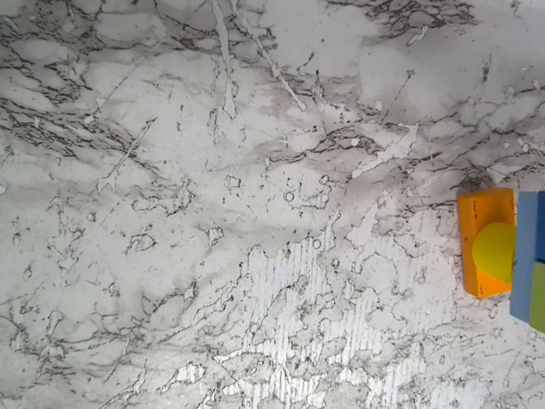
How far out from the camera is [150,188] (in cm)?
22.6

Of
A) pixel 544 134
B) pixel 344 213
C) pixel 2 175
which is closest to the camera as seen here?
pixel 2 175

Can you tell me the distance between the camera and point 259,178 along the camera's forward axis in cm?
23.8

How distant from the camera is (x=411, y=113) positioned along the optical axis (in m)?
0.252

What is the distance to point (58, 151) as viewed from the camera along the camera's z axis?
214 millimetres

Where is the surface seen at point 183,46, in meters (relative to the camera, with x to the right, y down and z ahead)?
(-0.046, -0.076, 0.221)

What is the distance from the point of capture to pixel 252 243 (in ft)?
0.791

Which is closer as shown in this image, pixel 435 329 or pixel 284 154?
pixel 284 154

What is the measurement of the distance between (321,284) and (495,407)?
14.8 cm

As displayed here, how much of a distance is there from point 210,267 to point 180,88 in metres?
0.091

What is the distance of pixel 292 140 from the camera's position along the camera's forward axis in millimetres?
239

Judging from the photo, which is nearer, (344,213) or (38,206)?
(38,206)

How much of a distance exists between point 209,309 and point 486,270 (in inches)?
6.29

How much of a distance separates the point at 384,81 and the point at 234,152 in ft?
0.309

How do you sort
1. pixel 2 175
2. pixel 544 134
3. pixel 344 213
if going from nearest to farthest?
pixel 2 175 → pixel 344 213 → pixel 544 134

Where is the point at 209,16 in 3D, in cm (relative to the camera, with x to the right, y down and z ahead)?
(-3.3, -9.1, 22.2)

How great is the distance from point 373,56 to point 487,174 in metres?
0.099

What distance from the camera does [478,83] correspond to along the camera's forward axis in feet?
0.849

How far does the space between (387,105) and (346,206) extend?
0.059 meters

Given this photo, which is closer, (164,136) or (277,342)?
(164,136)

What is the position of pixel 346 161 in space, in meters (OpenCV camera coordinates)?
(0.043, -0.023, 0.247)

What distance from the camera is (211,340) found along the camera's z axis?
243 millimetres

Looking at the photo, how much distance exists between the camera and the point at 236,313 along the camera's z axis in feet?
0.800
